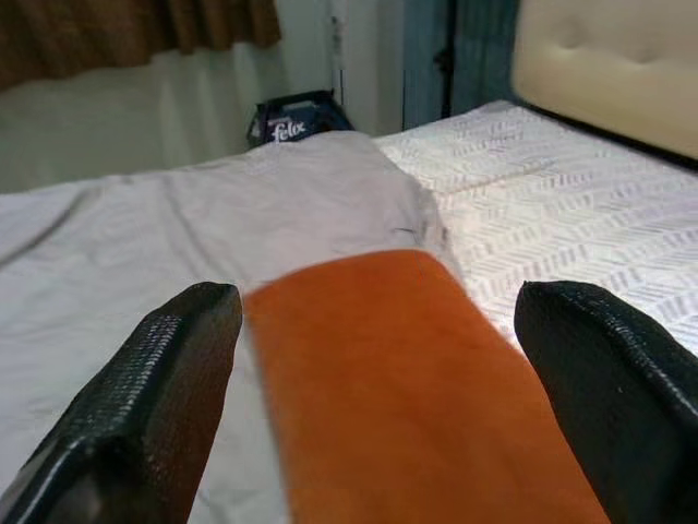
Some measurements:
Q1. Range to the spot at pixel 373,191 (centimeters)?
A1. 76.7 cm

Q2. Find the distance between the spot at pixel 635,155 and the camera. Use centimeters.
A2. 84.3 cm

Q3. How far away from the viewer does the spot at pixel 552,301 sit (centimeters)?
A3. 8.9 cm

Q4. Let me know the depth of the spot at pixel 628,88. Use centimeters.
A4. 82.1 cm

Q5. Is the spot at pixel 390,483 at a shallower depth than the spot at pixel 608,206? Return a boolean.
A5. true

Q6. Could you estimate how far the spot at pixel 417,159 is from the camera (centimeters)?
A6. 90.7 cm

